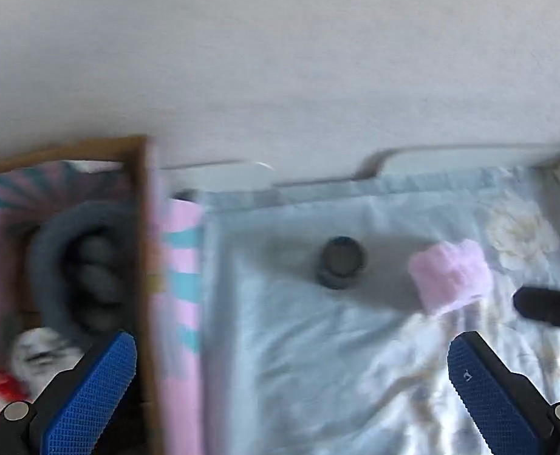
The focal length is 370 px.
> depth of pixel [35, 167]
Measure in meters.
The camera is 0.246 m from pixel [35, 167].
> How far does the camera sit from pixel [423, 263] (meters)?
About 0.291 m from the camera.
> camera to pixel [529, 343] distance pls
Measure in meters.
I'd say 0.293 m.
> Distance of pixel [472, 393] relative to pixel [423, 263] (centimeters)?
approx 21.6 cm
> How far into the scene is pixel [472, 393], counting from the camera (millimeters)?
Around 86 mm.
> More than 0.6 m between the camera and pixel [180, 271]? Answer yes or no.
No.
